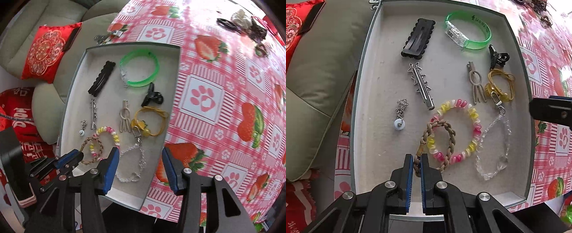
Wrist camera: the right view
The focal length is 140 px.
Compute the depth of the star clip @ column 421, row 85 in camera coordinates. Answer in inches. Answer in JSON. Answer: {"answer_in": 6.2}
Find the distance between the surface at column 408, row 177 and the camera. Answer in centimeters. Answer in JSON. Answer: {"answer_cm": 8.8}
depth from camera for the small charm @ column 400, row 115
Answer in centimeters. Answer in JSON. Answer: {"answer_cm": 15.4}
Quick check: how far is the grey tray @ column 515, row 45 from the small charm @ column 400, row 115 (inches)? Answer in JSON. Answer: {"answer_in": 7.9}
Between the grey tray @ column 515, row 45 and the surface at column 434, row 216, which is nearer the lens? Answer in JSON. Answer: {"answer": "surface at column 434, row 216"}
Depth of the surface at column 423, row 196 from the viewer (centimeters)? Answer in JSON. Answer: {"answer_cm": 7.3}
